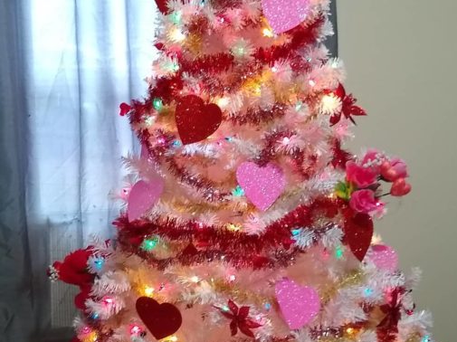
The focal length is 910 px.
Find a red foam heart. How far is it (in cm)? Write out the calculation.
Position in the image: (196, 118)
Opposite edges: (176, 104), (214, 131)
Size in pixels = √((214 − 176)² + (131 − 104)²) = 47 px
Physical size ≈ 9.3 cm
Depth = focal length × physical size ÷ size in pixels = 910 × 9.3 ÷ 47 = 180.1 cm
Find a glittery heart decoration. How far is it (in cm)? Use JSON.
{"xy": [283, 6], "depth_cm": 185.3}
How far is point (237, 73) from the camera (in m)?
1.886
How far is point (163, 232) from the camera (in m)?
1.909
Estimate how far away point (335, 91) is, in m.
1.969
